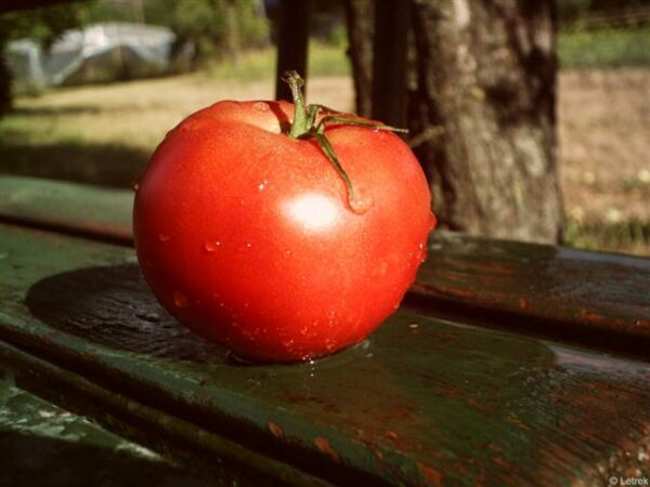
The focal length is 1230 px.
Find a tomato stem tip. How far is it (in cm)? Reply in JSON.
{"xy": [317, 127], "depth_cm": 31.5}
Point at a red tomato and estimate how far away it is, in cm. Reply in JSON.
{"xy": [278, 229], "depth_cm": 30.5}
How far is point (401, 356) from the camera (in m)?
0.329
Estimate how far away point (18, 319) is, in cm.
36.0
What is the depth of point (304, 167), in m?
0.305
